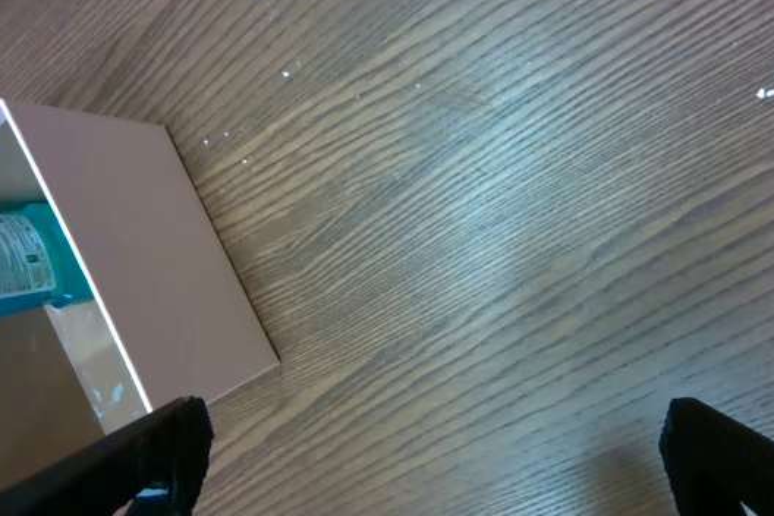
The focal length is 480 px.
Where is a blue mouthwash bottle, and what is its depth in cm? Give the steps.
Location: (25, 274)
Edges: (12, 212), (28, 308)
Size in pixels = √((28 - 12)² + (308 - 212)²) = 97 px
Actual size ≈ 6.5 cm
Distance = focal length × actual size / size in pixels = 480 × 6.5 / 97 = 32.2 cm
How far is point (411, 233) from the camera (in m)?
0.289
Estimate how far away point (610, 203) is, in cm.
25.6
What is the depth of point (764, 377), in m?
0.244
